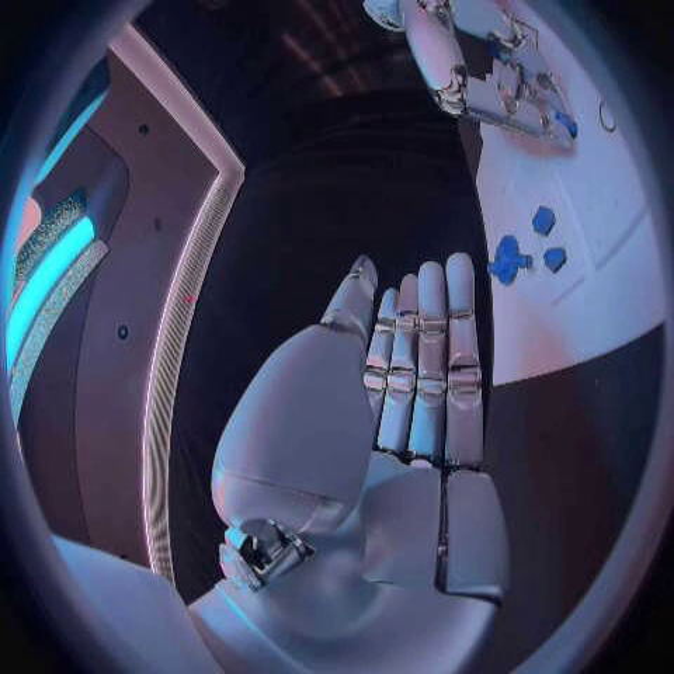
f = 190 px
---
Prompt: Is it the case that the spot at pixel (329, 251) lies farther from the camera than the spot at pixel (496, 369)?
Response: Yep

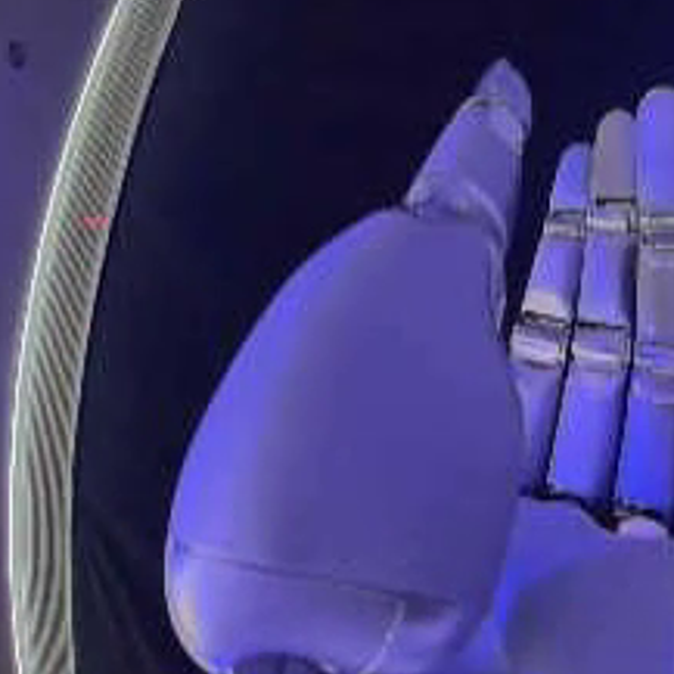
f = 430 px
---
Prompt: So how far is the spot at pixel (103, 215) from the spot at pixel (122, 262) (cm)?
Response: 20.0

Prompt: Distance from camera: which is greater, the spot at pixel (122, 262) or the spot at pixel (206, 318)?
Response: spot at pixel (122, 262)

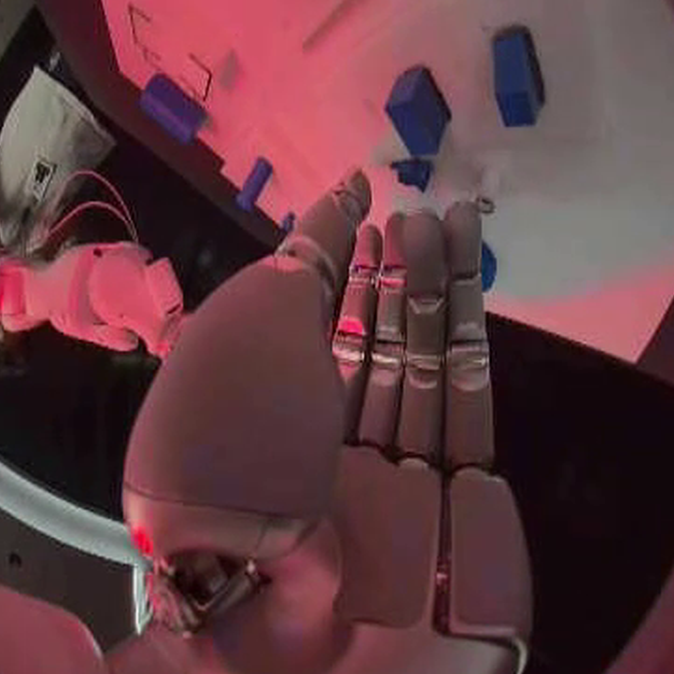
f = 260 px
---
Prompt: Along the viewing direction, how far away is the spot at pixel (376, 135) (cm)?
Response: 10.5

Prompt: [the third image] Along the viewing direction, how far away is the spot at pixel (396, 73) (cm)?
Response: 7.0

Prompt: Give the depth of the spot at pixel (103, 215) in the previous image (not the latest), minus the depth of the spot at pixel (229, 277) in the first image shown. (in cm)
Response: 25.6

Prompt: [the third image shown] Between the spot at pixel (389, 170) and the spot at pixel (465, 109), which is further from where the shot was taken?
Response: spot at pixel (389, 170)

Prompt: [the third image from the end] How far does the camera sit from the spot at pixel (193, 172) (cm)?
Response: 95.1

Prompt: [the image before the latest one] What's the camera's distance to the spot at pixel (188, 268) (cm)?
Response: 94.8

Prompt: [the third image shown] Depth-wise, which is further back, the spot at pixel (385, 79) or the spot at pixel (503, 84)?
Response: spot at pixel (385, 79)

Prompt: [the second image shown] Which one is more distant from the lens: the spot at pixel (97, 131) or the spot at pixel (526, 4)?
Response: spot at pixel (97, 131)

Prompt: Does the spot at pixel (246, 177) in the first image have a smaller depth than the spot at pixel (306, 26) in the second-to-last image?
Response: Nope

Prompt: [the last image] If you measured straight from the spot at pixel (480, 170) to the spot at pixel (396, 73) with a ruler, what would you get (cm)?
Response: 4.8

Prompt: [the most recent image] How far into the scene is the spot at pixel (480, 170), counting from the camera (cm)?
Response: 8.8

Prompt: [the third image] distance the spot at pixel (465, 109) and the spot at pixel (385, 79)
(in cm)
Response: 3.1

